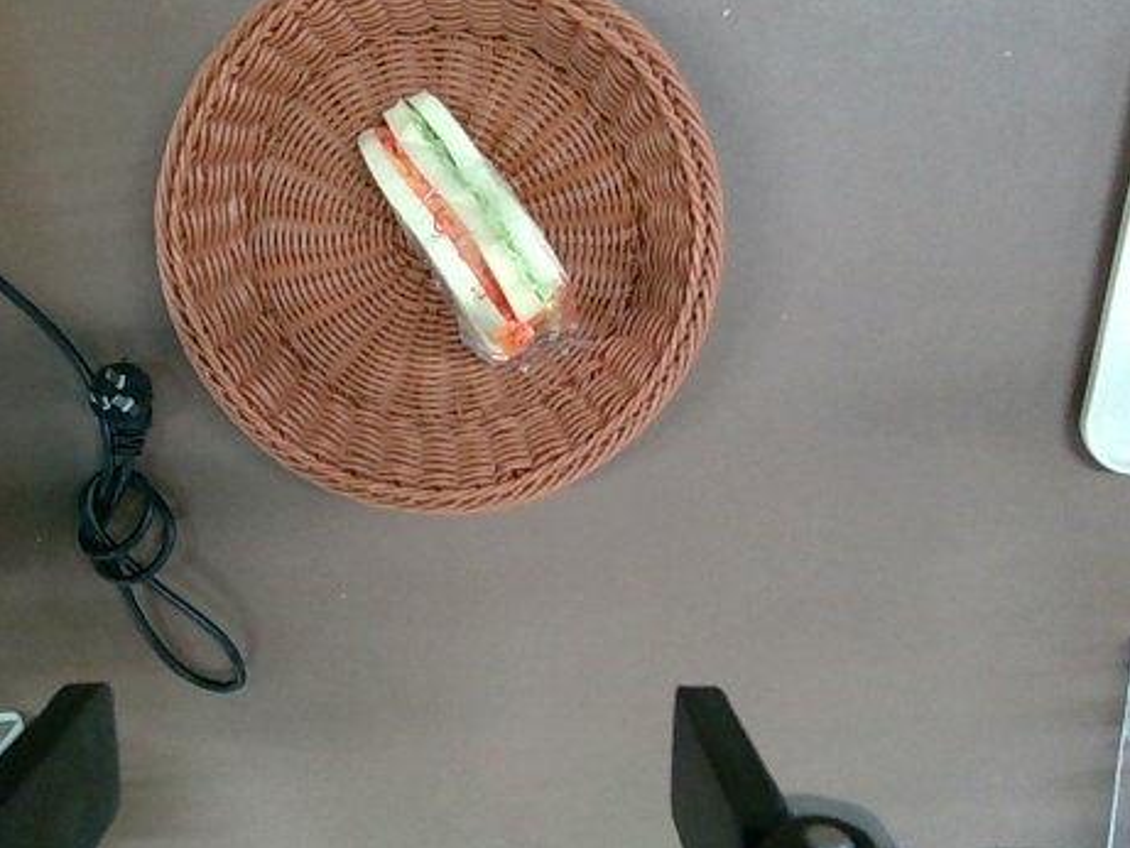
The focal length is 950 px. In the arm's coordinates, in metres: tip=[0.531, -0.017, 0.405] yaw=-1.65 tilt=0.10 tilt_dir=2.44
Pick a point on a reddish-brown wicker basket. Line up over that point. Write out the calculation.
Reddish-brown wicker basket: pixel (314, 324)
Spot straight below the gripper: (480, 352)
Gap right in the image ≈ -0.099 m
Gap up in the image ≈ -0.002 m
Image right, in the arm's axes = (cos(yaw), sin(yaw)) = (cos(-1.65), sin(-1.65)) = (-0.079, -0.997)
Image up, in the arm's axes = (-sin(yaw), cos(yaw)) = (0.997, -0.079)
Move = gap right · image right + gap up · image up = -0.099 · (-0.079, -0.997) + (-0.002) · (0.997, -0.079) = (0.006, 0.099) m
New position = tip + move = (0.531, -0.017) + (0.006, 0.099) = (0.537, 0.082) m
Length of the move = √(0.006² + 0.099²) = 0.099 m
Lined up before the move (within 0.02 m)? 0.099 ≥ 0.02, so no
